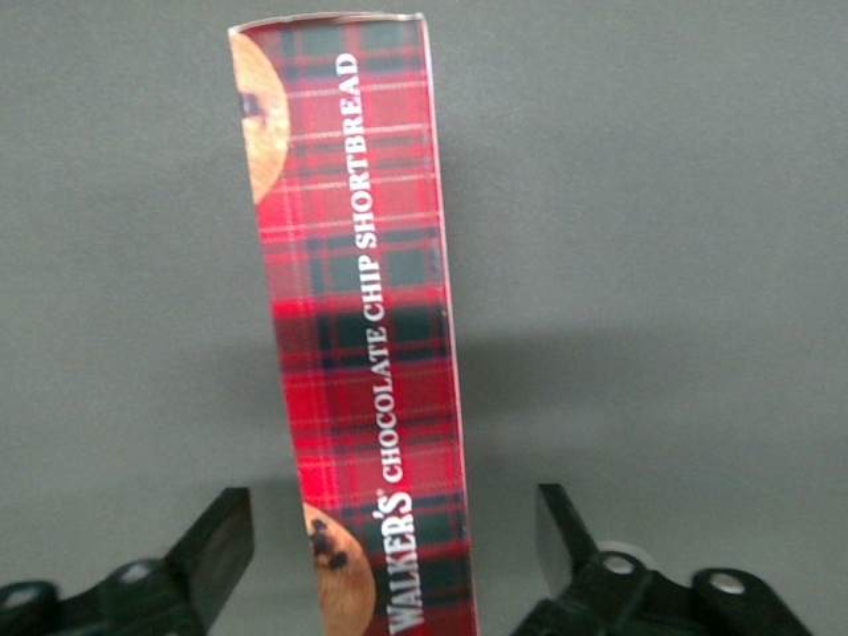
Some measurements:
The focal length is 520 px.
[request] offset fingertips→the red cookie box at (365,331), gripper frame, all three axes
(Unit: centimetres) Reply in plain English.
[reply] 0.2 cm to the left, 5.8 cm up and 3.7 cm back from the fingertips.
